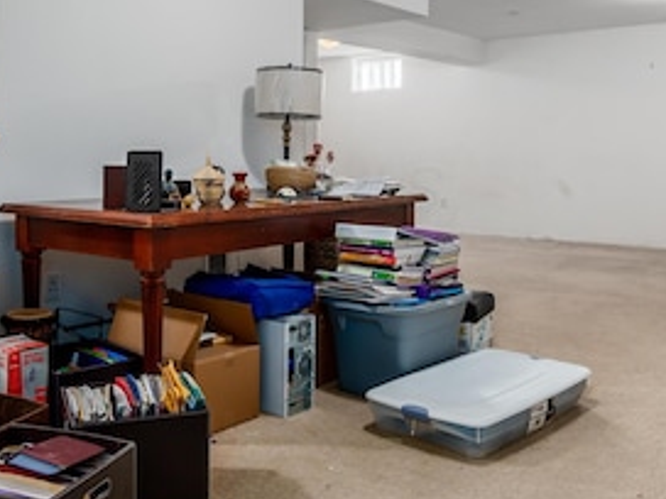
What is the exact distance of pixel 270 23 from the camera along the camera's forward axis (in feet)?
13.2

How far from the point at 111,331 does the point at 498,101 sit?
21.6 feet

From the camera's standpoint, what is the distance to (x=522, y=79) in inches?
328

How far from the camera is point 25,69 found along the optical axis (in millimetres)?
2889

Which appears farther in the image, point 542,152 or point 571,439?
point 542,152

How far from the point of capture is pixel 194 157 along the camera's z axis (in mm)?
3678

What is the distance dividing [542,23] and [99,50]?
5381 mm

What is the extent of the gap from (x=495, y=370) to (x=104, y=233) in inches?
57.9

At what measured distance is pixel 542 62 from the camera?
323 inches

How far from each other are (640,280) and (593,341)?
6.93 feet

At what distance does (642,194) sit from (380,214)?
5.05 metres

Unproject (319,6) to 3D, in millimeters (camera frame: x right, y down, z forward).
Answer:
(-95, -1628, 5034)

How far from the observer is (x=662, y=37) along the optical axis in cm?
745

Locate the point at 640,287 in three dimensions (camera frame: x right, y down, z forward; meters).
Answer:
(2.07, 0.24, 5.42)

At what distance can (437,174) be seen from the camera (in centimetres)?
904

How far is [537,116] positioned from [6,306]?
6.55 meters

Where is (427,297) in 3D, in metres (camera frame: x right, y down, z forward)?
(0.35, 0.18, 3.02)

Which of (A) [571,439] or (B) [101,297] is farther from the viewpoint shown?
(B) [101,297]

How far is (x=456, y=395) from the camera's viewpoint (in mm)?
2609

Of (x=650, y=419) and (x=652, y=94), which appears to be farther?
(x=652, y=94)

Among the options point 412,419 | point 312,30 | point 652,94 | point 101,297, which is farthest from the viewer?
point 652,94

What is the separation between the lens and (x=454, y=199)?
8.91m

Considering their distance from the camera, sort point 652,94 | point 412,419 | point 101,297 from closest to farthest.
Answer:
point 412,419
point 101,297
point 652,94
